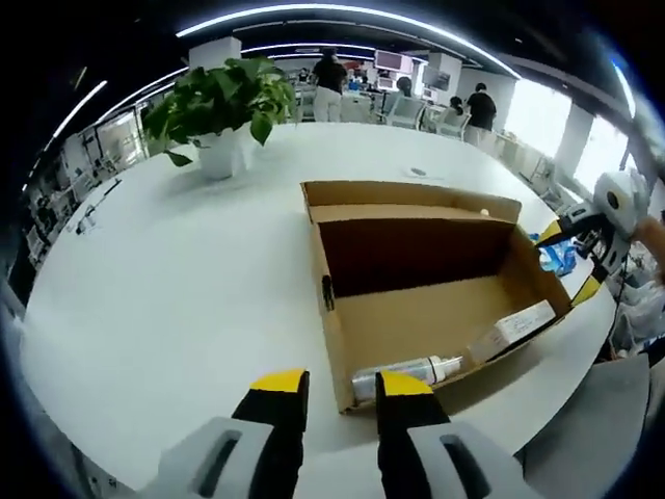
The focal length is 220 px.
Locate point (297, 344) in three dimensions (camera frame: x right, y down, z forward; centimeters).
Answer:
(-4.6, 7.5, 21.0)

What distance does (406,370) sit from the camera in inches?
6.64

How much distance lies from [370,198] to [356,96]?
287.5 centimetres

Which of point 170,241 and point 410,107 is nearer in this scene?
point 170,241

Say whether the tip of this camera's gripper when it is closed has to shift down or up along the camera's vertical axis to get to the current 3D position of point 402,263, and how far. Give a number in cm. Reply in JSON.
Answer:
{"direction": "up", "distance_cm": 5.9}

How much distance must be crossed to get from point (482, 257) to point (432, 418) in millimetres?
286

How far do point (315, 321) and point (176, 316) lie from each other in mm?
178

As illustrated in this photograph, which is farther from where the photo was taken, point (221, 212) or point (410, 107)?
point (410, 107)

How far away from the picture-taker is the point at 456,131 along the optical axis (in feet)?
7.622

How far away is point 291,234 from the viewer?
0.314 metres

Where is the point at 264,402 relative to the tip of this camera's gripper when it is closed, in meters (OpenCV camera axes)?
(-0.029, 0.002, -0.053)

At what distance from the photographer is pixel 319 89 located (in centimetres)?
191.2

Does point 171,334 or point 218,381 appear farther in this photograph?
point 171,334

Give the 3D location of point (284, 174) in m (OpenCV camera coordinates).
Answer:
(-0.132, -0.216, 0.446)

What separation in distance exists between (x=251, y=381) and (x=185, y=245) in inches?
9.69

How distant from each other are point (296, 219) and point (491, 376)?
35.3 centimetres

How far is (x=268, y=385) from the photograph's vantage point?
0.278 feet

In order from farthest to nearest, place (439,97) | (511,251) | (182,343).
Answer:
(439,97)
(511,251)
(182,343)

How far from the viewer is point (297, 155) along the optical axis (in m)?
0.526

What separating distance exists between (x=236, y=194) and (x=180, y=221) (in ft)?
0.416

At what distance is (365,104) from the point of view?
2255 millimetres

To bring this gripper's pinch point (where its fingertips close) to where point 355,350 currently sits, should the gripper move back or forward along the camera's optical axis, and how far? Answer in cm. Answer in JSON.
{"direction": "forward", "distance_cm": 8.2}

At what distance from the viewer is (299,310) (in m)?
0.236

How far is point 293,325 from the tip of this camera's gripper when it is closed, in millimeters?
111

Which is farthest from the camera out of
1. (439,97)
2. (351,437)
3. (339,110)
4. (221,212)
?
(439,97)

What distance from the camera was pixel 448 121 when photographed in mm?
2186

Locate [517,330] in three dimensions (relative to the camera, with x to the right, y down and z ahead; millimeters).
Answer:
(172, 59, 160)
